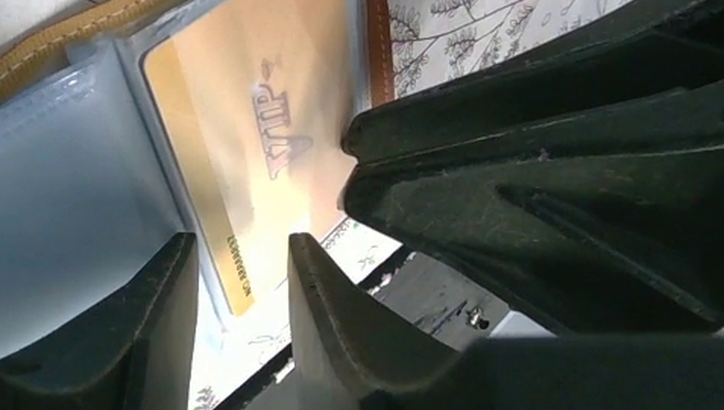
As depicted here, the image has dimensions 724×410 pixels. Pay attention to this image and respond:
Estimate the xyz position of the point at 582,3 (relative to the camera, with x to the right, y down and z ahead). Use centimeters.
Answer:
(9.3, -8.7, 29.1)

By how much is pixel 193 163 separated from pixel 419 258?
0.492 ft

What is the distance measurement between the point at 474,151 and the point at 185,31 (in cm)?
6.5

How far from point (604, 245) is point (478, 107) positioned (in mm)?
42

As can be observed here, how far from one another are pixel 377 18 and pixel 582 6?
15.4 cm

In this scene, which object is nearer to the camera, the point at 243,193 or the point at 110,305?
the point at 110,305

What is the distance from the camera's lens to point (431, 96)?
0.164 metres

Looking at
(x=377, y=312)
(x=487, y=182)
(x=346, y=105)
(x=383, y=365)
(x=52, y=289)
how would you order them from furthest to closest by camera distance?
(x=346, y=105)
(x=487, y=182)
(x=52, y=289)
(x=377, y=312)
(x=383, y=365)

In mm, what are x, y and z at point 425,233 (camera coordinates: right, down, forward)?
(14, 6, 156)

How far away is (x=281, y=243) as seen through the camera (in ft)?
0.587

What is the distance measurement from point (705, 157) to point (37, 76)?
12.6cm

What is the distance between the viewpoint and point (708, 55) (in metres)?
0.154

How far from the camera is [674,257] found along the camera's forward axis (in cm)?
15.0

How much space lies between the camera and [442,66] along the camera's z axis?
22.0 centimetres

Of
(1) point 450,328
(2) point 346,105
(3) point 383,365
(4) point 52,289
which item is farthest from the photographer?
(1) point 450,328

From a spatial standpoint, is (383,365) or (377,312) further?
(377,312)

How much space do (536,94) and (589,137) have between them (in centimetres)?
3.0

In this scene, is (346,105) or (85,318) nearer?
(85,318)

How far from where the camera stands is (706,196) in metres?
0.143

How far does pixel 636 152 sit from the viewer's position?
0.430 feet

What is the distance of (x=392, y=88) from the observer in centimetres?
19.4

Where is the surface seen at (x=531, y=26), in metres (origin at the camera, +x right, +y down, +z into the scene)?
(0.064, -0.069, 0.261)

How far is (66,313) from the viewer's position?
0.125 meters
